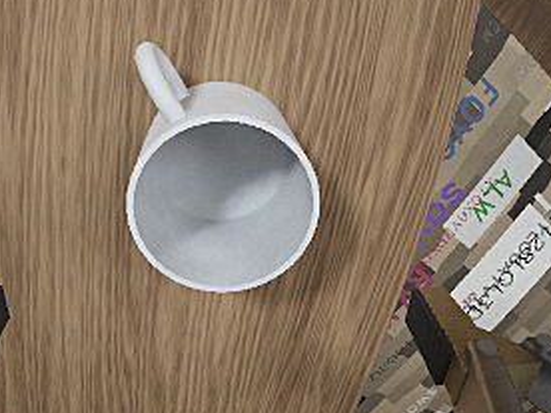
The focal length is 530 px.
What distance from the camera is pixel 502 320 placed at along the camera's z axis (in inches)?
15.47

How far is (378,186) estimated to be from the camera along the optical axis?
332 mm

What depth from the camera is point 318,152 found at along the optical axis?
1.044 ft

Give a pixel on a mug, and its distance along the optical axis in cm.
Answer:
(218, 184), 31.4 cm

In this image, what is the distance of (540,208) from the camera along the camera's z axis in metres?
0.356

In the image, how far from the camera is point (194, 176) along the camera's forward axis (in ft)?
1.018

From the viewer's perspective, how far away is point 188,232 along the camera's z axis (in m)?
0.296

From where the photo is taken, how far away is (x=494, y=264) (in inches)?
14.54

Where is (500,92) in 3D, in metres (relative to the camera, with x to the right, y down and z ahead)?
(0.147, -0.073, 0.317)

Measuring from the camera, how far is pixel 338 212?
0.336 m
